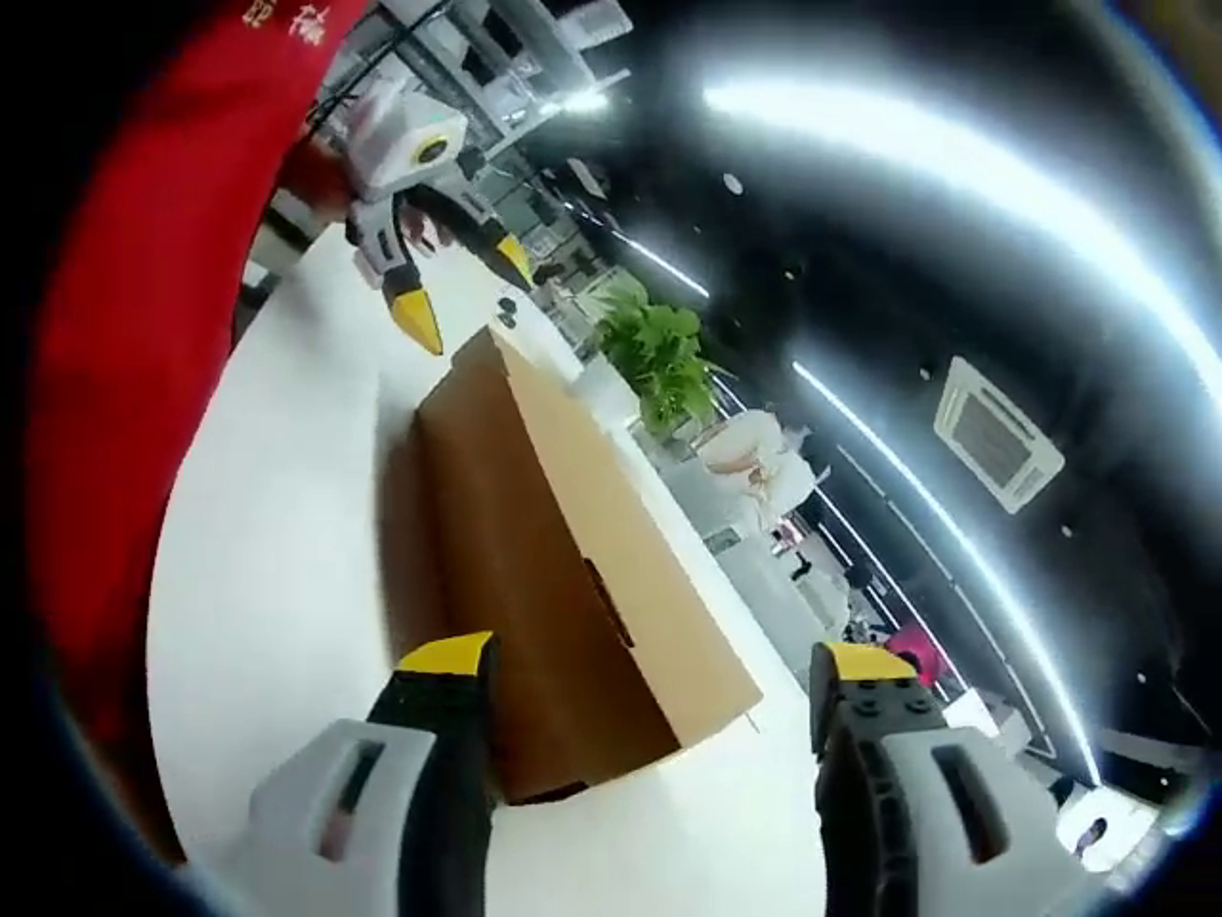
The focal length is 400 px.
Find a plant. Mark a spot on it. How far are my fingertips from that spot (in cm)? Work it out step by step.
Where the fingertips would meet: at (676, 628), depth ≈ 12.8 cm
Plant: at (646, 339), depth ≈ 77.0 cm
Forward = object depth - fingertip depth = 77.0 - 12.8 = 64.2 cm
Right of the fingertips ≈ -0.4 cm
Down from the fingertips ≈ -30.4 cm
Straight-line distance = √(forward² + right² + down²) = √(64.2² + (-0.4)² + (-30.4)²) = 71.0 cm
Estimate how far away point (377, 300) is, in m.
0.324
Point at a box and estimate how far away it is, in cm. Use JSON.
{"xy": [621, 673], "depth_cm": 12.7}
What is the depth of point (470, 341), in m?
0.279
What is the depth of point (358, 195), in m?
0.171
